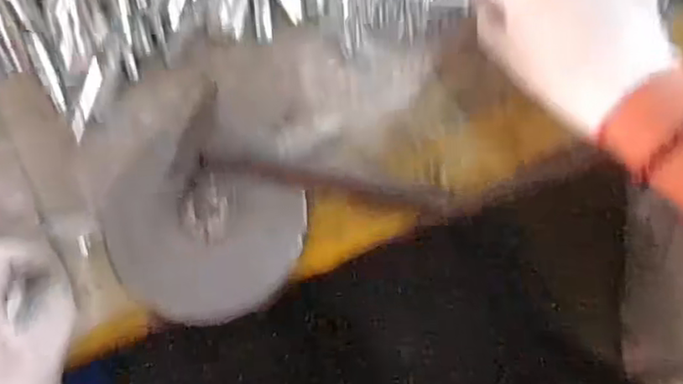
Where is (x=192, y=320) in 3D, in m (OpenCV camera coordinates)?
(-0.091, 0.079, 0.394)

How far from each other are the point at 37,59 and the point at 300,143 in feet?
0.630

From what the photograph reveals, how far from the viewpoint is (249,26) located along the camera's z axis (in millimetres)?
440

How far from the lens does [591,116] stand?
0.361 meters

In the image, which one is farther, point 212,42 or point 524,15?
point 212,42

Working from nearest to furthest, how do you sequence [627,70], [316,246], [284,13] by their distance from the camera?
[627,70] < [316,246] < [284,13]

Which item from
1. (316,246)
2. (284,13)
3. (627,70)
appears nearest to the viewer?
(627,70)

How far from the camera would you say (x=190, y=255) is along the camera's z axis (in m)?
0.402

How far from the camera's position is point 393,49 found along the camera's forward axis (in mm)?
438

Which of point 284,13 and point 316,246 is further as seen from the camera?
point 284,13

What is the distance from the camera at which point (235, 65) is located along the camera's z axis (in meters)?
0.437

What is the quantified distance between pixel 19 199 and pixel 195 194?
0.122 meters

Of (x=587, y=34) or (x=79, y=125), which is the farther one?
(x=79, y=125)

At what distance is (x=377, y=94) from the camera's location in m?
0.432

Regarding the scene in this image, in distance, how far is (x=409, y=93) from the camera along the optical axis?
1.410 feet

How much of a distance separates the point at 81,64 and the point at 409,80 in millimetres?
225

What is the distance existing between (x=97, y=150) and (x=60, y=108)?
1.61 inches

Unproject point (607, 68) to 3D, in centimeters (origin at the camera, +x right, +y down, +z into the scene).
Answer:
(14.4, -6.7, 35.0)

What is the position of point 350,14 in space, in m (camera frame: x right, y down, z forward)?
(0.006, -0.122, 0.443)

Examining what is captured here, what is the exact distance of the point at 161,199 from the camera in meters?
0.413

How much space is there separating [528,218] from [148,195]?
297mm

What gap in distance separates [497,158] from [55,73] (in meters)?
0.304

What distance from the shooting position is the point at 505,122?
1.377 ft
